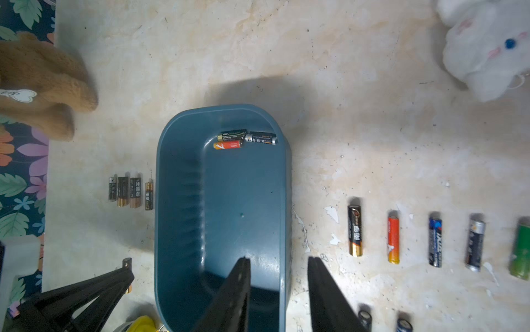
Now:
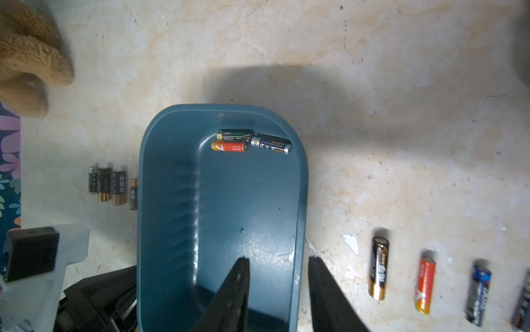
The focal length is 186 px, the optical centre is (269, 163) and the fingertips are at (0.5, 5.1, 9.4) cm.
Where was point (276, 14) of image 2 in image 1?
[260, 39]
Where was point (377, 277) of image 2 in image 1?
[354, 237]
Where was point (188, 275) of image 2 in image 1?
[197, 261]
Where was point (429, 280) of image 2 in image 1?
[396, 233]
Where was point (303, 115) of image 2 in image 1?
[285, 113]
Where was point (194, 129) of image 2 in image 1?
[199, 131]
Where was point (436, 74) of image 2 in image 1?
[381, 71]
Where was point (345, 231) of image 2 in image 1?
[326, 204]
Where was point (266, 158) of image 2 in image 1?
[258, 150]
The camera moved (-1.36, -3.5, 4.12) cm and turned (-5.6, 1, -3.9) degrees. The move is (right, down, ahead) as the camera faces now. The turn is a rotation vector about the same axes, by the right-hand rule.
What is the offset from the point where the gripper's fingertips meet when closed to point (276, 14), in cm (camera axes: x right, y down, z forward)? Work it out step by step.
Match in image 1: (260, 39)
Lens distortion: small, but non-square pixels can throw off triangulation
Depth: about 19.5 cm
Right of the camera: about 0.7 cm
Down from the camera: about -14.5 cm
From the fingertips = (right, down, depth) - fingertips = (0.7, -14.5, 19.5) - (0.5, 5.1, 9.4) = (0.2, -19.6, 10.1) cm
Would the fingertips close on that exact spot? no
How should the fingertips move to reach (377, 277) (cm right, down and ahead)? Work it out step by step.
Match in image 1: (354, 237)
Lens distortion: small
Corrected for the turn = (354, 237) rotated by (5.6, -1, 3.9) degrees = (343, 221)
Shift in y = 221 - 277 = -56 px
Pixels from centre = 221 - 163 = 58 px
Depth = (focal length * move down - pixels from centre * move ahead) / shift = (186 * (-3.5) - 58 * 4.12) / (-56) = (-651 - 238.96) / (-56) = -889.96 / (-56) = 15.9 cm
Right of the camera: about 9.2 cm
Down from the camera: about 9.1 cm
From the fingertips = (right, down, depth) - fingertips = (9.2, 9.1, 15.9) - (0.5, 5.1, 9.4) = (8.7, 4.0, 6.5) cm
Would the fingertips close on that exact spot? no
